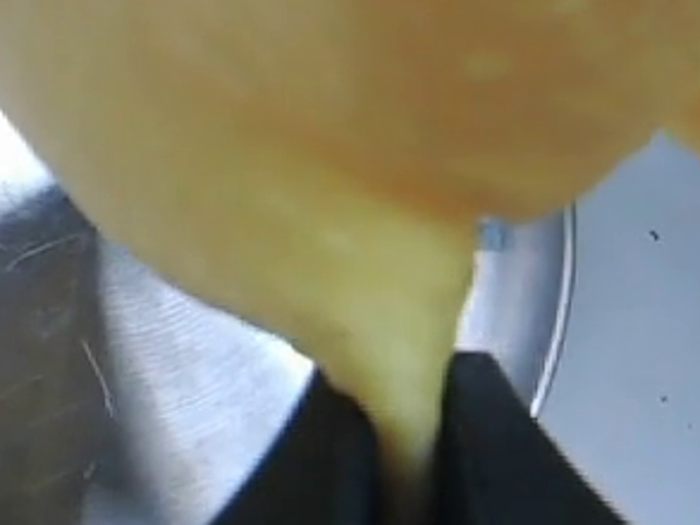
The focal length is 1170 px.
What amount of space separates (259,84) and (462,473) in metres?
0.03

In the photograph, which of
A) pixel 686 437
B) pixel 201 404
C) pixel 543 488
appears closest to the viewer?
pixel 543 488

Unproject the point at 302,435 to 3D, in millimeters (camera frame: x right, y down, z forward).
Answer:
(-4, 14, 98)

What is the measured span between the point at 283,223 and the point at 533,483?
0.098 feet

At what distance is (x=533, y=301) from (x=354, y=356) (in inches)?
8.87

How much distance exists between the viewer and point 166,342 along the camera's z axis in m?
0.29

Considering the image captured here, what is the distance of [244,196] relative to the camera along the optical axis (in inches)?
3.93

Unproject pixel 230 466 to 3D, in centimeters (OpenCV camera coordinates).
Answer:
(-2.9, 4.9, 29.1)

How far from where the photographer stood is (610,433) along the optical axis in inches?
13.20

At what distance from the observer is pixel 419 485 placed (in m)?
0.10

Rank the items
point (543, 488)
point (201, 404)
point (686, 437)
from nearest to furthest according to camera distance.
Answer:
point (543, 488) < point (201, 404) < point (686, 437)

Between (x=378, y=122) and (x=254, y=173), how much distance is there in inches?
0.48

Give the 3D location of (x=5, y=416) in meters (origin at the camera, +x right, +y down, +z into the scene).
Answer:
(-0.078, 0.035, 0.276)

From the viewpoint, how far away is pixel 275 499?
8.7 centimetres

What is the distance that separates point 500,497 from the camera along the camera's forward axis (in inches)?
3.43

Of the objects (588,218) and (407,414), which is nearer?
(407,414)

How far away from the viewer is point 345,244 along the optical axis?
10.0cm

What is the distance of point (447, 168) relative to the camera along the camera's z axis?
0.10m

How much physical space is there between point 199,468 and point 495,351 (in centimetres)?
8.5

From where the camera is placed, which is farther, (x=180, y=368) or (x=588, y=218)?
(x=588, y=218)

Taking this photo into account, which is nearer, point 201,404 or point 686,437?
point 201,404

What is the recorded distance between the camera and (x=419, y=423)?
0.10 m
